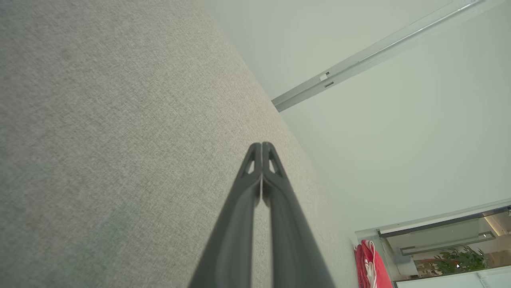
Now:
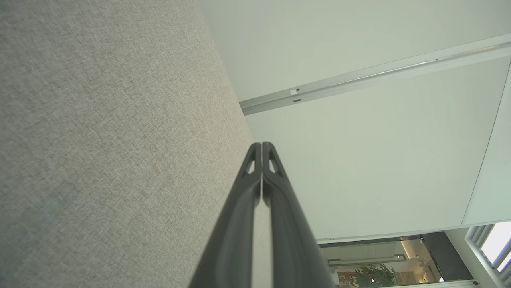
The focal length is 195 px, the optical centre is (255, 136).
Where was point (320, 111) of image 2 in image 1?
[357, 89]
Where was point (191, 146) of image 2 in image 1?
[233, 144]
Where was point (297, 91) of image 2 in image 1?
[327, 75]
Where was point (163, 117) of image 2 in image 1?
[205, 121]
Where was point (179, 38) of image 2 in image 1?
[204, 51]
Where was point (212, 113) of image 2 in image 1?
[247, 112]
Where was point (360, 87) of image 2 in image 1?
[397, 53]
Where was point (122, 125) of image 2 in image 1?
[173, 133]
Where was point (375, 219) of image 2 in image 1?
[447, 195]
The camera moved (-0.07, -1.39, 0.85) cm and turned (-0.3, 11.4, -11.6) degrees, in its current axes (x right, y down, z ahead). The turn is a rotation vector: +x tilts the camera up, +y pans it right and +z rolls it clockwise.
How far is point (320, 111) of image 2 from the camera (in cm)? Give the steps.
Match in image 1: (357, 89)
Lens distortion: small
Without the rotation = (357, 89) rotated by (0.3, -11.4, 11.6) degrees = (319, 108)
Shift in y = 108 - 111 = -3 px, too small to triangulate
Depth by eye ≈ 80.0 cm
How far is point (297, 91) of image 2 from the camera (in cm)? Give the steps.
Match in image 1: (327, 75)
Lens distortion: small
Without the rotation = (327, 75) rotated by (0.3, -11.4, 11.6) degrees = (296, 88)
Shift in y = 88 - 91 = -3 px, too small to triangulate
Depth by eye ≈ 76.1 cm
